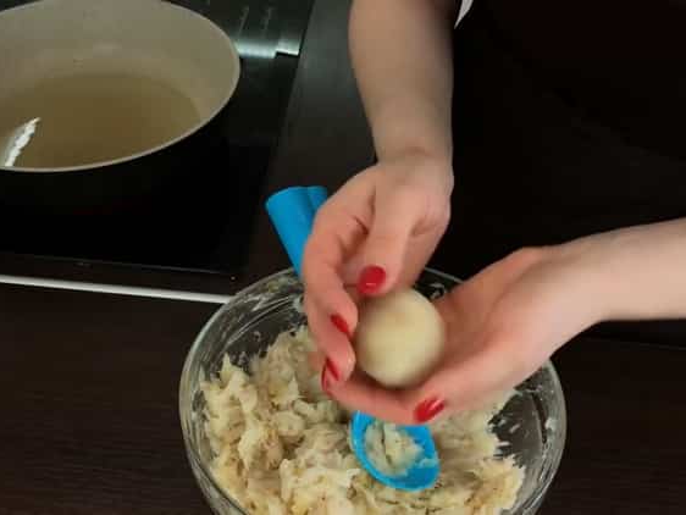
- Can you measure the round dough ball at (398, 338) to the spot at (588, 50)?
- 23 cm
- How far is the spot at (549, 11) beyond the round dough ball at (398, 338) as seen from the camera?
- 11 cm
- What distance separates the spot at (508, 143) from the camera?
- 91 cm
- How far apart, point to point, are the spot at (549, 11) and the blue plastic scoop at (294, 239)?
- 21 cm
